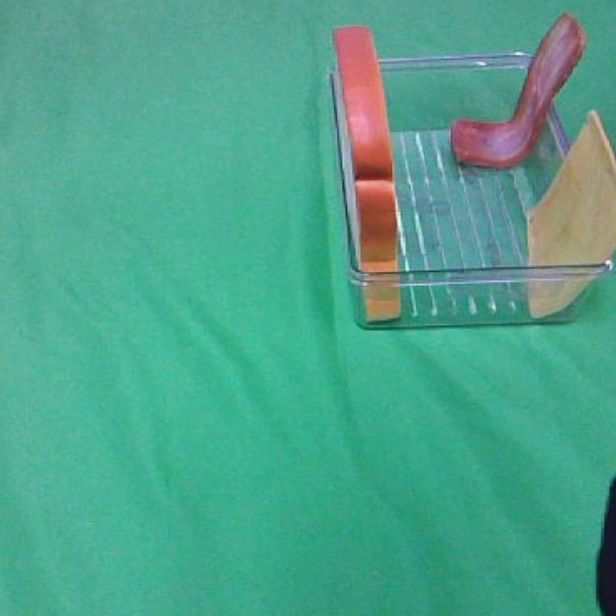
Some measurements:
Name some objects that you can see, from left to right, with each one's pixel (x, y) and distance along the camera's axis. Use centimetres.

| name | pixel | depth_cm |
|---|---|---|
| orange brown bar | [361, 79] | 39.8 |
| clear rectangular basket | [463, 241] | 49.7 |
| reddish brown curved object | [476, 142] | 54.0 |

